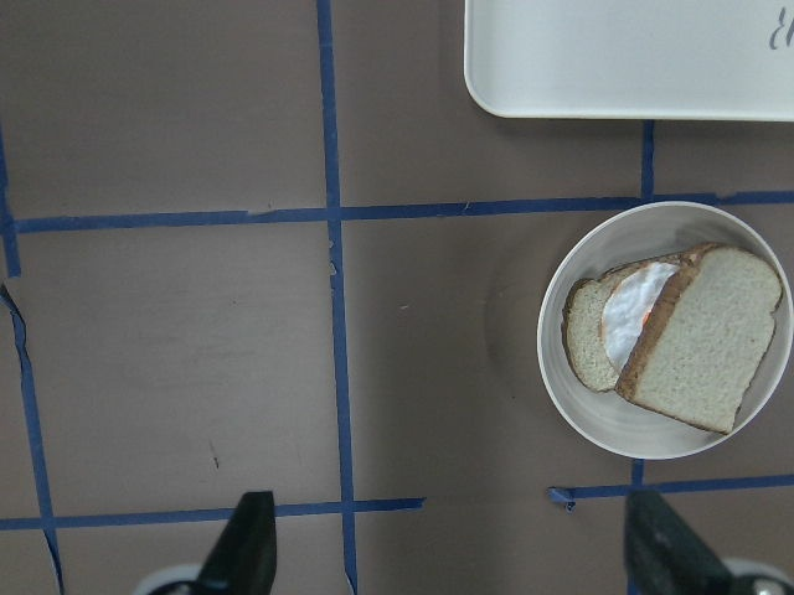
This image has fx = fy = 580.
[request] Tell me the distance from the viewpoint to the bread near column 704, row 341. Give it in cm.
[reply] Close to 42.2 centimetres.
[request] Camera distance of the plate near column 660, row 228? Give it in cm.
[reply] Around 43.9 centimetres.
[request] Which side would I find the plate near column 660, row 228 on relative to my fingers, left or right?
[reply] That's right.
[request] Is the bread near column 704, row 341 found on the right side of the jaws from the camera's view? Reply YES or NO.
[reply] YES.
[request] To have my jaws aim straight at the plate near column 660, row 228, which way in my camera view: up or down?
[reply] In the picture, up.
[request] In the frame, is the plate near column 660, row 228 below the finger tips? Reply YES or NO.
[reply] NO.
